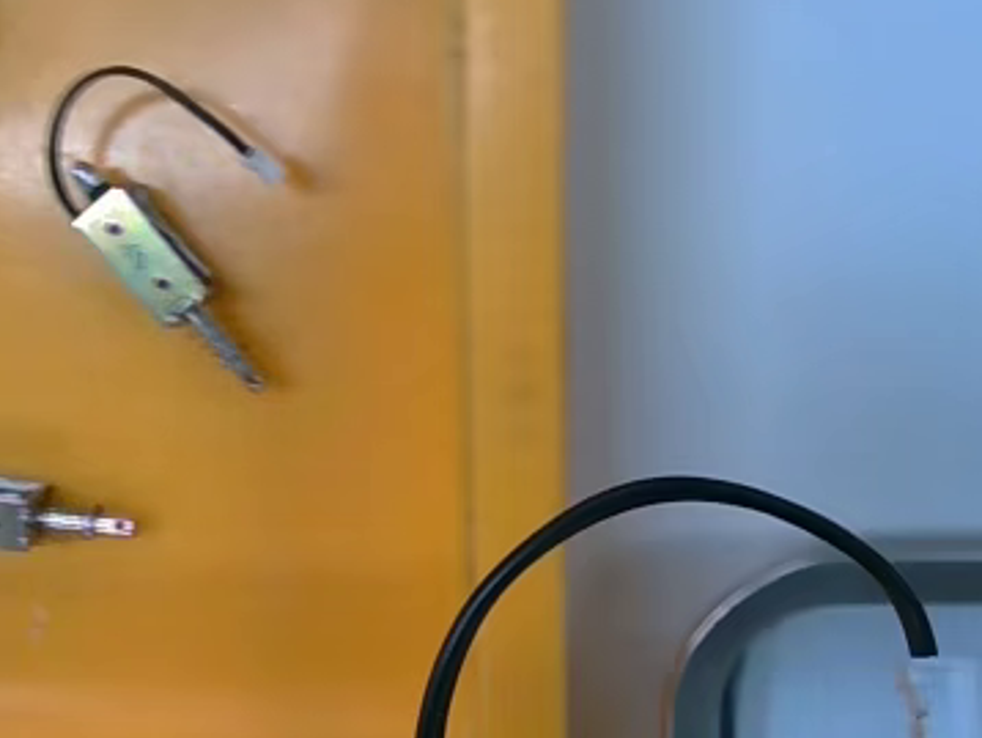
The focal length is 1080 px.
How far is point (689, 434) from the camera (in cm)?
25.9
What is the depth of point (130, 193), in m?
0.233
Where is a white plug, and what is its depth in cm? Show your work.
Pixel: (942, 700)
Opposite edges: (910, 711), (976, 708)
Size in the image = √((976 − 910)² + (711 − 708)²) = 66 px
Actual size ≈ 1.7 cm
Distance from the camera = focal length × actual size ÷ size in the image = 1080 × 1.7 ÷ 66 = 27.8 cm
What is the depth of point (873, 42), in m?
0.237
